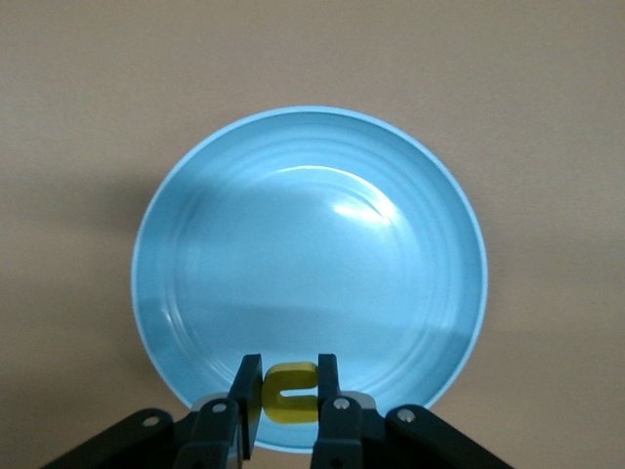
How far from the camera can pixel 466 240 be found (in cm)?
21.0

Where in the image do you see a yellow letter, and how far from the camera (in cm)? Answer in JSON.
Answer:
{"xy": [272, 394], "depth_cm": 14.0}

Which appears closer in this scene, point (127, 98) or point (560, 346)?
point (127, 98)

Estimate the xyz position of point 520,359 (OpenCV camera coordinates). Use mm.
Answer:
(132, 79, 242)

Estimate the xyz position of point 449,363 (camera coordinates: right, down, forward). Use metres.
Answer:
(0.078, 0.074, 0.216)

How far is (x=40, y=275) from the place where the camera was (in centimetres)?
22.6

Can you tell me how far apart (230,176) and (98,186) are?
0.08 meters

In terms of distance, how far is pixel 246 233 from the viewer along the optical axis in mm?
222

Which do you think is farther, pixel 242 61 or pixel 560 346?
pixel 560 346

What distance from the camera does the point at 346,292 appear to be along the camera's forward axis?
228mm

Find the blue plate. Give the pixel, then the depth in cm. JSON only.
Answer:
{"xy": [310, 244], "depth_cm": 22.4}

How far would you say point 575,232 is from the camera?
0.23 metres

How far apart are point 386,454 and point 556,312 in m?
0.19

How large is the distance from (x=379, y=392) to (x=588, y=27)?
246 millimetres

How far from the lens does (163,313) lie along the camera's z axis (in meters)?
0.22

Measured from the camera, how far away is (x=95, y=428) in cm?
24.0

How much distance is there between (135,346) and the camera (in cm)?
23.4

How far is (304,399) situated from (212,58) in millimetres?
185
